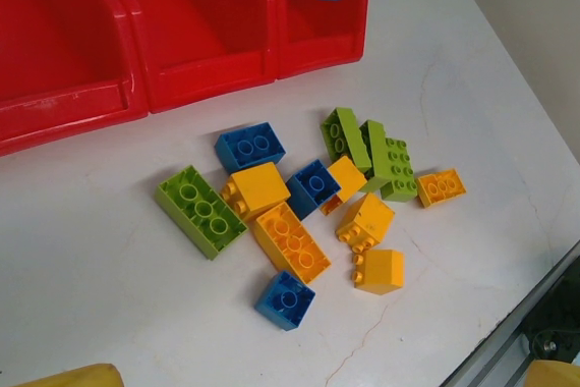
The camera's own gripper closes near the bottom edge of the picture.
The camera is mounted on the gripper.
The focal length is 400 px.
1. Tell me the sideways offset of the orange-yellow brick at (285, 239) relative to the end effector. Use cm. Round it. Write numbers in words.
three centimetres left
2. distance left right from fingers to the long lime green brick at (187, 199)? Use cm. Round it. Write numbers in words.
ten centimetres left
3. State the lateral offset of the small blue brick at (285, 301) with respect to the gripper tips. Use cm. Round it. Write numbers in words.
three centimetres left
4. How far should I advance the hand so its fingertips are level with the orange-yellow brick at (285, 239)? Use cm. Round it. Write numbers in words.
twenty-one centimetres
